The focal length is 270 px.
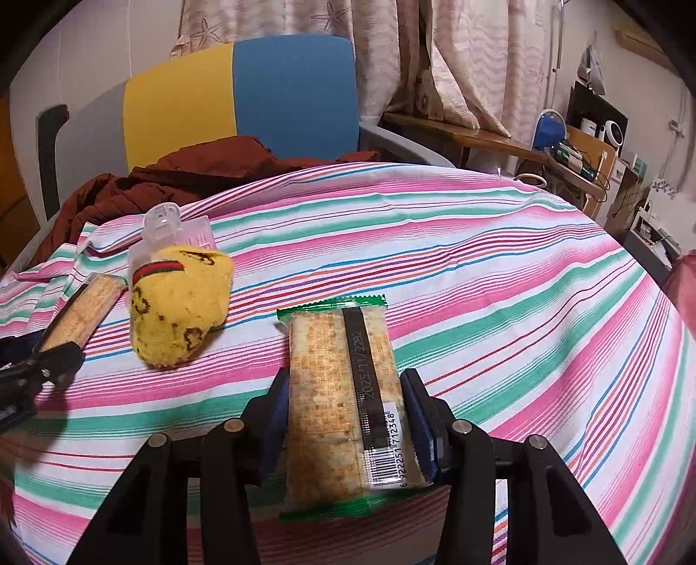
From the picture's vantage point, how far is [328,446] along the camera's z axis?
8.7 centimetres

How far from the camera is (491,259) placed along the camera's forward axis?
0.197 metres

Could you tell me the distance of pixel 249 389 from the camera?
120mm

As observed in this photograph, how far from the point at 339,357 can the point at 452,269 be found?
0.389 feet

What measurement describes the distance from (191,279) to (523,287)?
0.222 m

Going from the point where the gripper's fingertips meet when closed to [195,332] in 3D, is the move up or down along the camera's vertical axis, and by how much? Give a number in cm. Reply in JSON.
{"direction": "up", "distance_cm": 2.3}

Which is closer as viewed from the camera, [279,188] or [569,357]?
[569,357]

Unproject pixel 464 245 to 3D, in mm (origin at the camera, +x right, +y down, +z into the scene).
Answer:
(101, -50, 209)

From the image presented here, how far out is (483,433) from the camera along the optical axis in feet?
0.229

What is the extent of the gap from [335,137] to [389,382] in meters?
0.808

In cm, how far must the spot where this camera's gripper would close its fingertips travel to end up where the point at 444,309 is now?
7.4

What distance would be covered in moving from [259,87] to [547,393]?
883 millimetres

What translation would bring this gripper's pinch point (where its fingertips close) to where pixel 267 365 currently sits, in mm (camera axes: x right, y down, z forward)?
(-41, -5, 1)

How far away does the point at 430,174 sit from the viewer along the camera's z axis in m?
0.288

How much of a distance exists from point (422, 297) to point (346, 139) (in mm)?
748

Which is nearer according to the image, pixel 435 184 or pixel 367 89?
pixel 435 184

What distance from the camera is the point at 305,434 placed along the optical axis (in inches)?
3.59

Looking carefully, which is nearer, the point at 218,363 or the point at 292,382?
the point at 292,382

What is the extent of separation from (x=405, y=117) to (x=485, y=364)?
39.56 inches

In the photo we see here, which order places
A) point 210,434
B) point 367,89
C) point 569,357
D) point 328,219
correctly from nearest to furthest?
1. point 210,434
2. point 569,357
3. point 328,219
4. point 367,89

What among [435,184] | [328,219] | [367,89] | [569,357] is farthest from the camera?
[367,89]

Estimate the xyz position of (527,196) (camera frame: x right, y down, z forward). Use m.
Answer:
(0.282, -0.167, 0.321)

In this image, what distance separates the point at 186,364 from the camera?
12.7cm

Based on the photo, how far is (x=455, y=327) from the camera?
0.149 m

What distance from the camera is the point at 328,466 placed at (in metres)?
0.082

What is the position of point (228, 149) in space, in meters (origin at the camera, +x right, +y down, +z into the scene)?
(-0.189, -0.248, 0.346)

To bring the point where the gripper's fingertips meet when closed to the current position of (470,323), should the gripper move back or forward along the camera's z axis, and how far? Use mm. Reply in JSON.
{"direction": "forward", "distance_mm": 21}
